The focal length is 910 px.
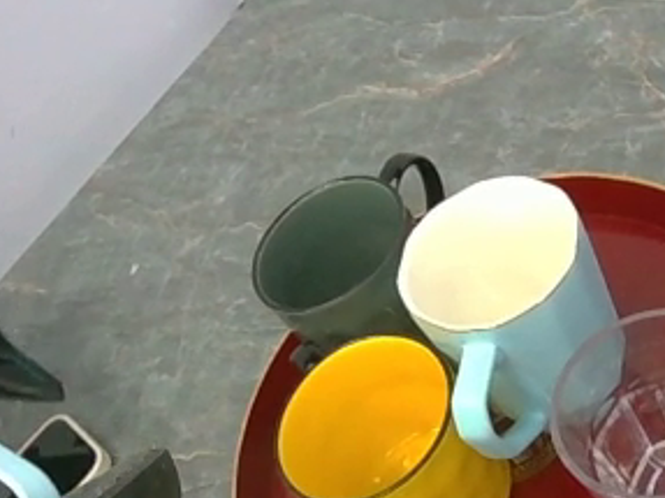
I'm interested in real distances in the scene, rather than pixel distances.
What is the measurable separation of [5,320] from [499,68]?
439 mm

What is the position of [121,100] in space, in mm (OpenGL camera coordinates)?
(-202, 142, -937)

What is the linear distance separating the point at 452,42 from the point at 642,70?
0.170 metres

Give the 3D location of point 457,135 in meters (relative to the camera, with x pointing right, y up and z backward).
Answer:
(0.087, 0.077, -0.630)

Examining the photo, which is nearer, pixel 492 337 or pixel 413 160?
pixel 492 337

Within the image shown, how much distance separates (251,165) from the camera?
2.404ft

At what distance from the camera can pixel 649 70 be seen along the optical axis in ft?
1.888

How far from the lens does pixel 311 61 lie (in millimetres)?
788

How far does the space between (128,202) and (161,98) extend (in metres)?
0.135

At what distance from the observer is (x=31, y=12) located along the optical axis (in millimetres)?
863

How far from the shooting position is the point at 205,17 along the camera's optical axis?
38.50 inches

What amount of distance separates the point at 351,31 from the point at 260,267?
1.169ft

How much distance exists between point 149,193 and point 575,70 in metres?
0.364

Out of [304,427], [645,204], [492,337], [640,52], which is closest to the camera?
[492,337]

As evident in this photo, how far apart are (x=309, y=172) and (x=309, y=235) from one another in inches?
7.08

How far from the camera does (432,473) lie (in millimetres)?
366

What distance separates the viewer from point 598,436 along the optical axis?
364 mm

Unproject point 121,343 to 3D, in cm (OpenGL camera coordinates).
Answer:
(-14.9, -6.9, -66.7)

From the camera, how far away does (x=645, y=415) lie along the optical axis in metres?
0.375

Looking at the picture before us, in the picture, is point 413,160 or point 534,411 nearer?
point 534,411

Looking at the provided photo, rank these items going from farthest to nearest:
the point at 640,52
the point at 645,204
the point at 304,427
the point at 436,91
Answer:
the point at 436,91 → the point at 640,52 → the point at 645,204 → the point at 304,427

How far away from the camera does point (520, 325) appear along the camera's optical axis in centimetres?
35.5
